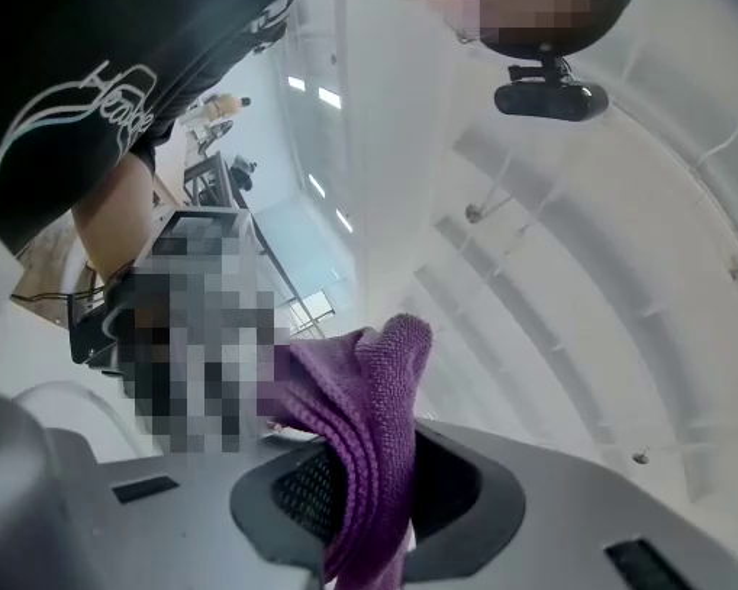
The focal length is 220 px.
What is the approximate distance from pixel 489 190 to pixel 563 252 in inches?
48.35

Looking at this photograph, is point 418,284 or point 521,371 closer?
point 521,371

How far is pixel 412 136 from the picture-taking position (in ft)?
7.796

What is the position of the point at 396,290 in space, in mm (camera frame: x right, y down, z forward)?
(715, -119, 5657)

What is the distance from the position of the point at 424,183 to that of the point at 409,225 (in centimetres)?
85.7

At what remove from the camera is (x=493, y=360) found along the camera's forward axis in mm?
4075

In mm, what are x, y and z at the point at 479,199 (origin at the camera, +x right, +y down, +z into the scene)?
(1548, -1392, 2793)

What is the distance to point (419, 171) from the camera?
287.8cm

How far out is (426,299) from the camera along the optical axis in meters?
5.180

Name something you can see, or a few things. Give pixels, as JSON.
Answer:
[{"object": "purple cloth", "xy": [363, 445]}]

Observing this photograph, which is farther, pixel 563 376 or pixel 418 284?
pixel 418 284

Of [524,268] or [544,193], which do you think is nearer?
[544,193]

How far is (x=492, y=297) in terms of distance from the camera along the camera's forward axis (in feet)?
11.405

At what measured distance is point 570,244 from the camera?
1803 millimetres

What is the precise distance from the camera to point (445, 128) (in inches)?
92.39

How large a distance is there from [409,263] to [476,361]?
2680mm

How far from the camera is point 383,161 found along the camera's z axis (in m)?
2.567

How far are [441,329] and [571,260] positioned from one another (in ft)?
11.782
